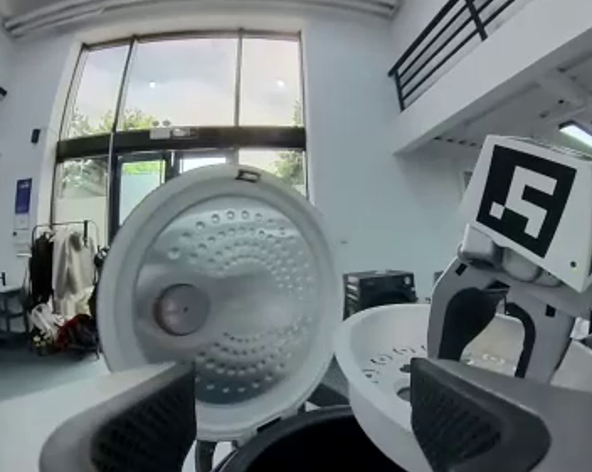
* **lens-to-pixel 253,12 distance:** 10.7 ft
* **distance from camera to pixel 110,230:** 10.0 ft
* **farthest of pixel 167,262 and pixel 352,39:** pixel 352,39
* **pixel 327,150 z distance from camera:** 11.1 ft
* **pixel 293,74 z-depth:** 12.0 ft
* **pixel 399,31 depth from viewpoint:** 11.0 ft
